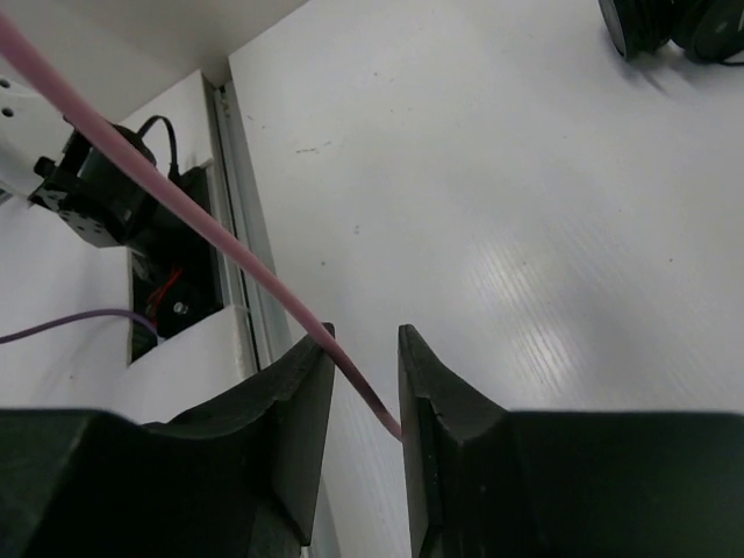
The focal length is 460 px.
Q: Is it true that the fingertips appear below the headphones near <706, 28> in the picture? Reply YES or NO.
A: YES
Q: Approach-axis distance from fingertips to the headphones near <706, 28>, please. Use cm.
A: Approximately 23.2 cm
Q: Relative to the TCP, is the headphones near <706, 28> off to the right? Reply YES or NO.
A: YES
